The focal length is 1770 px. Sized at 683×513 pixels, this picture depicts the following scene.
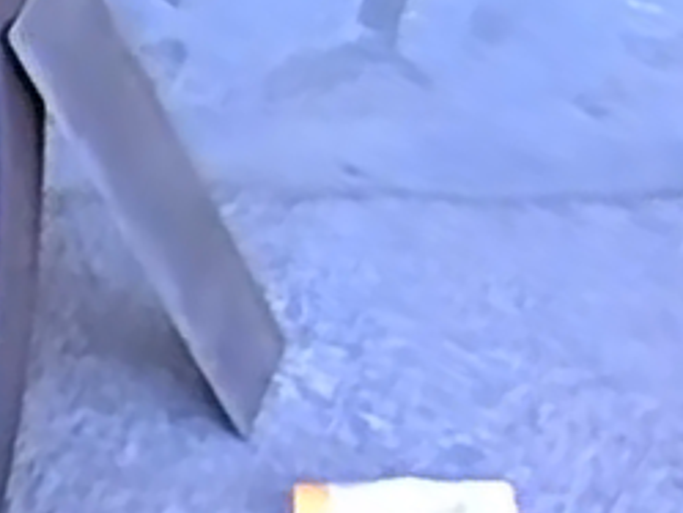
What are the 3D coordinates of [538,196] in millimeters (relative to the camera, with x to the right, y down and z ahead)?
(143, -43, 1319)

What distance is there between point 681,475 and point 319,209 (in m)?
0.320

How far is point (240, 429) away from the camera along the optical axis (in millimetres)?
1138

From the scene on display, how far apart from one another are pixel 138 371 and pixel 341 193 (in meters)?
0.224

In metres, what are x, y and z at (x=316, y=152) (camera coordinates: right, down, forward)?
(-0.019, -0.077, 1.325)

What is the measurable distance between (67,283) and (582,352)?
35.5 centimetres

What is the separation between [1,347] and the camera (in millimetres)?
1018

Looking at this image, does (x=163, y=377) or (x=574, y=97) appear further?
(x=574, y=97)

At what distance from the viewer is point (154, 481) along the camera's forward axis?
1116mm

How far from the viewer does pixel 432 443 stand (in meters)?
1.149

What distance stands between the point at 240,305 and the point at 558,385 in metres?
0.222

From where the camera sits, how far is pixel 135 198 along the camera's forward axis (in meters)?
1.022

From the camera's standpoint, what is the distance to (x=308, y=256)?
4.133 ft

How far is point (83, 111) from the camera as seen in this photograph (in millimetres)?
979

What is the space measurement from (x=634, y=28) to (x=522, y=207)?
0.215 m

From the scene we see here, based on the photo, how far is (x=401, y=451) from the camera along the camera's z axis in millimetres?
1141

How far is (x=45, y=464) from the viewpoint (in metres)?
1.111

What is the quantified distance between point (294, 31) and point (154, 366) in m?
0.347

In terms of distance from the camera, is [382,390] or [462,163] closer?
[382,390]

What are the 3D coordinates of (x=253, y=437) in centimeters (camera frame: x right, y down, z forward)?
(-5.6, 11.6, 114.0)

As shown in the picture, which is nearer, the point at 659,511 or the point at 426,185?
the point at 659,511
